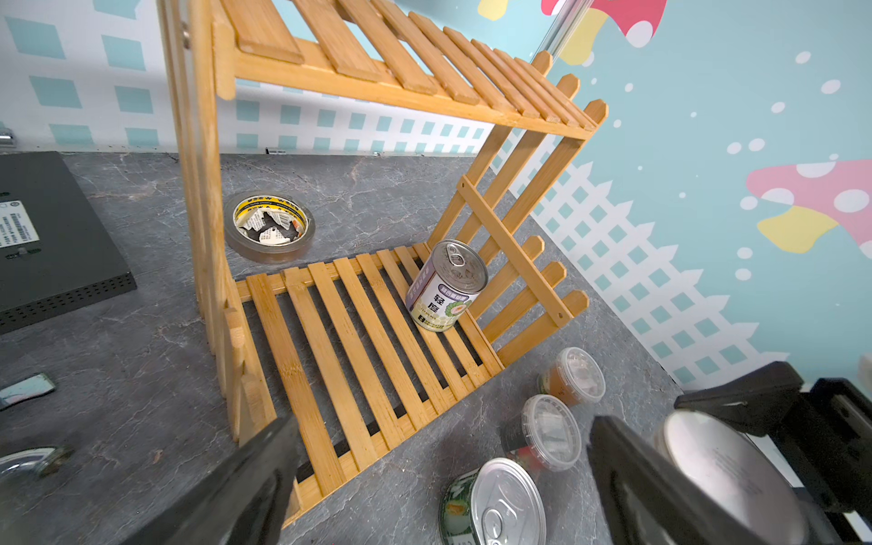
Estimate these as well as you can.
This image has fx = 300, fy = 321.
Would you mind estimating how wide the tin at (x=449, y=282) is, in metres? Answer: 0.067
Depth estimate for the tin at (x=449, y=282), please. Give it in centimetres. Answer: 33.3
